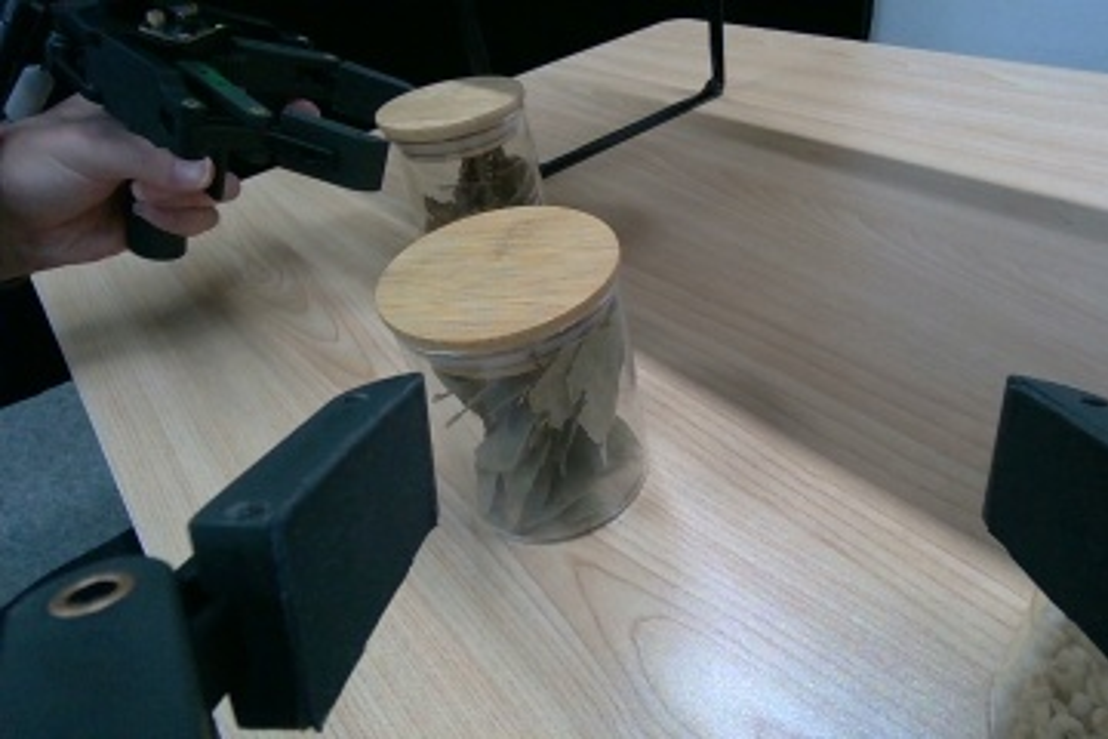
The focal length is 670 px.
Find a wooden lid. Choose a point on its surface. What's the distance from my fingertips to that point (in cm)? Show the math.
Where the fingertips would meet: pixel (703, 407), depth ≈ 11.2 cm
Wooden lid: pixel (506, 275), depth ≈ 17.8 cm
Forward = object depth - fingertip depth = 17.8 - 11.2 = 6.6 cm
Right of the fingertips ≈ -4.7 cm
Down from the fingertips ≈ -3.1 cm
Straight-line distance = √(forward² + right² + down²) = √(6.6² + (-4.7)² + (-3.1)²) = 8.7 cm
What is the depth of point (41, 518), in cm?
113.6
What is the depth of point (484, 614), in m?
0.197
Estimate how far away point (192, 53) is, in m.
0.274
